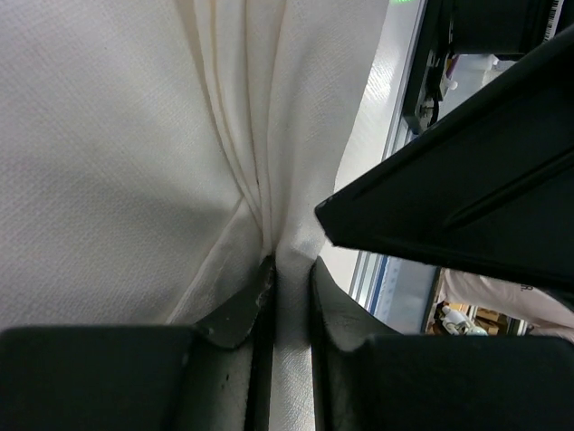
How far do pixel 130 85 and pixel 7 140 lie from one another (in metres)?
0.03

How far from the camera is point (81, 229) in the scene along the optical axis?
0.08 metres

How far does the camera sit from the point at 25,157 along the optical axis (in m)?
0.07

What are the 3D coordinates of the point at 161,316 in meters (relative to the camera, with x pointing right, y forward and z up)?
(-0.036, 0.103, -0.029)

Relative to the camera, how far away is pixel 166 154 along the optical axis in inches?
3.66

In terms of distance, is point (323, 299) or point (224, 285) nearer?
point (323, 299)

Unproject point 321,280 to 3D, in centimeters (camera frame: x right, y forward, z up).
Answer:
(1.1, 11.4, -2.1)

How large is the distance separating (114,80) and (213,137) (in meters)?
0.04

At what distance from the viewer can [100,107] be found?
0.08 metres

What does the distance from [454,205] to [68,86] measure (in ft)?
0.29

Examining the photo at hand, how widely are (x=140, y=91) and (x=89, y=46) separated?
1.4 centimetres

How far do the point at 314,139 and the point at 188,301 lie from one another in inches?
2.66

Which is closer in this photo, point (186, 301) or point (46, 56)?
point (46, 56)

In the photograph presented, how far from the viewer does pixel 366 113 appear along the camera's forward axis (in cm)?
21.3

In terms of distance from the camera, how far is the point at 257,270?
5.42 inches

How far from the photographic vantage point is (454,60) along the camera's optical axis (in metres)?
0.34

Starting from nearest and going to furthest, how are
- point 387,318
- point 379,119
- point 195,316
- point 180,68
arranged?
point 180,68 → point 195,316 → point 379,119 → point 387,318

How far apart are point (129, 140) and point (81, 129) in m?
0.01

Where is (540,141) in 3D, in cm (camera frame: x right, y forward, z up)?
(5.9, 8.1, 1.7)

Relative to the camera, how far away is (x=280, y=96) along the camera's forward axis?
121 mm

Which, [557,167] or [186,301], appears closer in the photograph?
[557,167]

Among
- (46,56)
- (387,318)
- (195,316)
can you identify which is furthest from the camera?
(387,318)

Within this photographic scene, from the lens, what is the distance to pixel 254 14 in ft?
0.36
